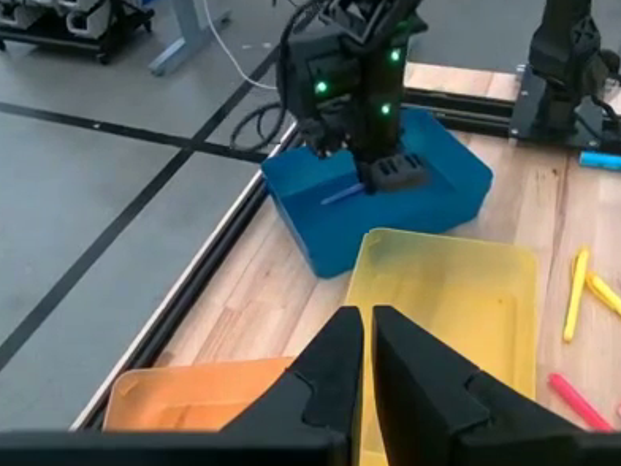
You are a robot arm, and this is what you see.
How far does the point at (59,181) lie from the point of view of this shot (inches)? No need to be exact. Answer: about 90 inches
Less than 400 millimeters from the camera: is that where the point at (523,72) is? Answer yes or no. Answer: no
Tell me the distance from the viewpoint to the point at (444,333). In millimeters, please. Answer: about 557 millimeters
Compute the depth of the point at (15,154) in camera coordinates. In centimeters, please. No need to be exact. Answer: about 247 centimeters
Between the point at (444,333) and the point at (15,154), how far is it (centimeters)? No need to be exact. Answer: about 252 centimeters
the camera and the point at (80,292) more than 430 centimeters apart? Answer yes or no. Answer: no
